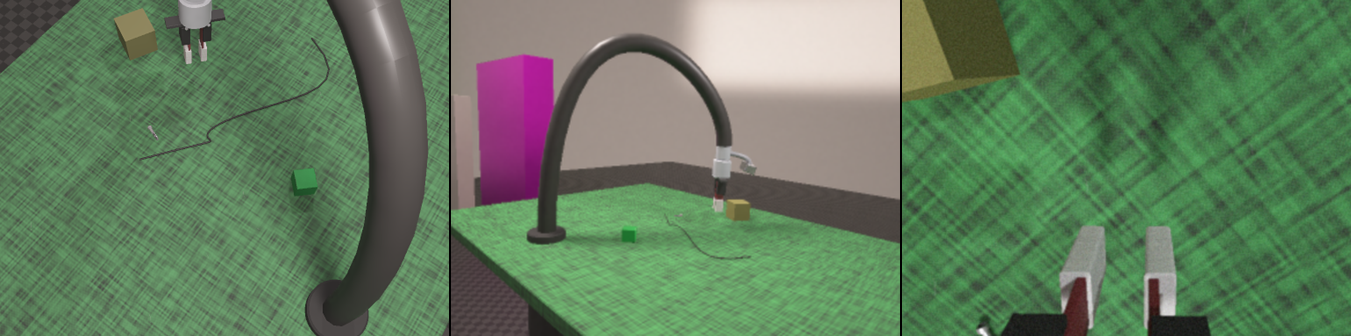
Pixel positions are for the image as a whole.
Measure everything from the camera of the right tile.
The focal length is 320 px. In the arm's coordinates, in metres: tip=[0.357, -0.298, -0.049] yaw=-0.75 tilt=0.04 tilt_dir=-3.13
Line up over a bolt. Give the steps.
Bolt: at (987, 333)
Going straight down, the gripper lands at: (1135, 200)
Gap right in the image ≈ -0.097 m
Gap up in the image ≈ -0.093 m
Image right, in the arm's axes = (cos(yaw), sin(yaw)) = (cos(-0.75), sin(-0.75)) = (0.732, -0.682)
Image up, in the arm's axes = (-sin(yaw), cos(yaw)) = (0.682, 0.732)
Move = gap right × image right + gap up × image up = -0.097 × (0.732, -0.682) + (-0.093) × (0.682, 0.732) = (-0.134, -0.002) m
Target = tip + move = (0.357, -0.298) + (-0.134, -0.002) = (0.223, -0.300) m
Length of the move = √((-0.134)² + (-0.002)²) = 0.134 m
Lined up already (within 0.02 m)? 0.134 ≥ 0.02, so no
